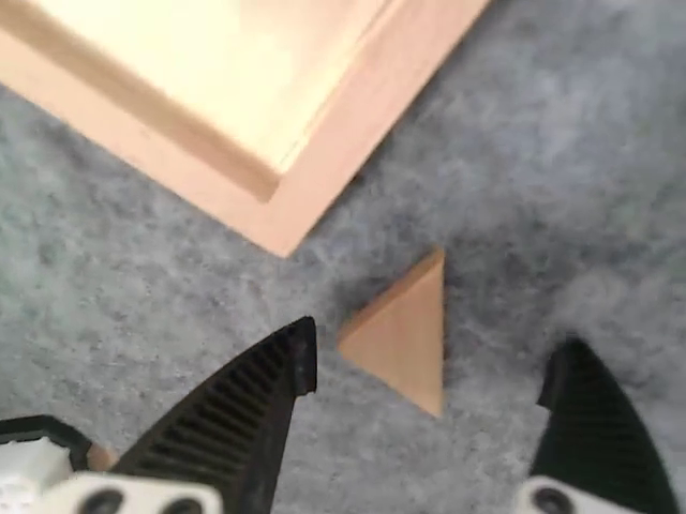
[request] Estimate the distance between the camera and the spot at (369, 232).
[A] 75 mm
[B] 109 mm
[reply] B
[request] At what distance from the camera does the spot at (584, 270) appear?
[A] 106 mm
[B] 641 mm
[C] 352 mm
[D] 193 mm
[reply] A
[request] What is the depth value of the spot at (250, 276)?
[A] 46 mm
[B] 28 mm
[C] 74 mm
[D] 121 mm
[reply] D
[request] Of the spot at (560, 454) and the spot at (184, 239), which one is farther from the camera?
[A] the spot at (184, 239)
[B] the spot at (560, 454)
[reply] A
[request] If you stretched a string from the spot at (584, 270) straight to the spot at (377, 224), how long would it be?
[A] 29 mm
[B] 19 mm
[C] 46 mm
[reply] C
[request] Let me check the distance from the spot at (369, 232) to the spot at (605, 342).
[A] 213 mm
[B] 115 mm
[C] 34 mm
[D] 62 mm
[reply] D
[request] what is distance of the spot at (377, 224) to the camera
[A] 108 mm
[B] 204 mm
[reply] A
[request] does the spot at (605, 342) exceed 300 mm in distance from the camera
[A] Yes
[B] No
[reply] B
